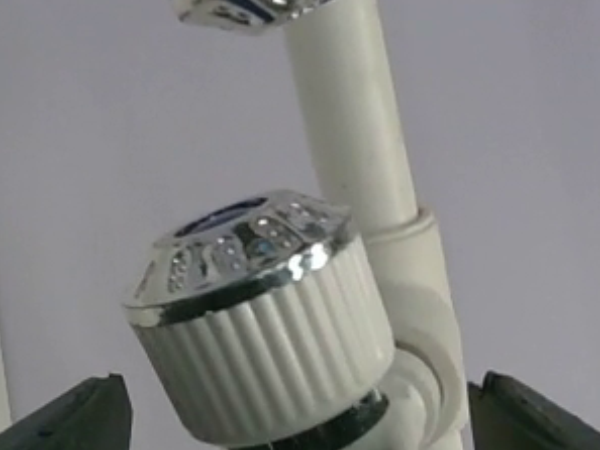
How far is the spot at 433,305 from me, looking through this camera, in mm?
203 mm.
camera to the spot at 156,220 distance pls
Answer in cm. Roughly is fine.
71 cm.
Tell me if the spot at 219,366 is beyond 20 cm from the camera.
No.
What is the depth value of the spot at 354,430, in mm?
115 mm.
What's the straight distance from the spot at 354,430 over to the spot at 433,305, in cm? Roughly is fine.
9 cm.
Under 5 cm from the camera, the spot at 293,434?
No.
